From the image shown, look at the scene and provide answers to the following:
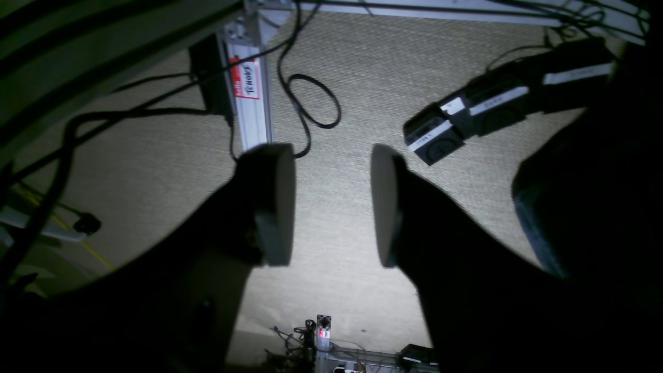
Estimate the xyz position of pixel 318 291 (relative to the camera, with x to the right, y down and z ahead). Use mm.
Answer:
(-55, 439, 1195)

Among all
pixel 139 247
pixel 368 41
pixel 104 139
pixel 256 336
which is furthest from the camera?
pixel 256 336

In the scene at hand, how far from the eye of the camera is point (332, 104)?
64.2 cm

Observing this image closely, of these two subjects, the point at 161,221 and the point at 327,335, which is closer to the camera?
the point at 161,221

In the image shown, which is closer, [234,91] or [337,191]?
[234,91]

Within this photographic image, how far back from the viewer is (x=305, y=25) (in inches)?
21.41

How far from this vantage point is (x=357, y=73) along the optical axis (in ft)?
1.943

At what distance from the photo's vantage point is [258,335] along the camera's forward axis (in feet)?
5.040

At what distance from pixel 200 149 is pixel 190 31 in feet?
1.760

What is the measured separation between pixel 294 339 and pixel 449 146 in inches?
53.40

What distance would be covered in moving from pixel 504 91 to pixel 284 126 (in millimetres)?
469

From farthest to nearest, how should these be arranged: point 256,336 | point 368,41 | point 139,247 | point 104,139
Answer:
point 256,336 → point 139,247 → point 104,139 → point 368,41

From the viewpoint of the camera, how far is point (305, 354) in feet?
5.293

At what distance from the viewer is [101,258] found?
1186 millimetres

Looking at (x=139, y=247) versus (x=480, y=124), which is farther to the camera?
(x=139, y=247)

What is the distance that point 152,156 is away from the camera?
80.1cm

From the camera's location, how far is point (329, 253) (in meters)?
1.017

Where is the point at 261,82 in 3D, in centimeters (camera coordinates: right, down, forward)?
(-13.8, -20.4, 55.6)

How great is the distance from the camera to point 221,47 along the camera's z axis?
1.576 feet

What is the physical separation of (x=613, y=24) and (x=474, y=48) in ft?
0.634

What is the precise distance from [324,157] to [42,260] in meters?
1.446

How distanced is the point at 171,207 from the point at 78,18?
32.93 inches

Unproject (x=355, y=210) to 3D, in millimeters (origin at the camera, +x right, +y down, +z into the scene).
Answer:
(71, 70, 858)
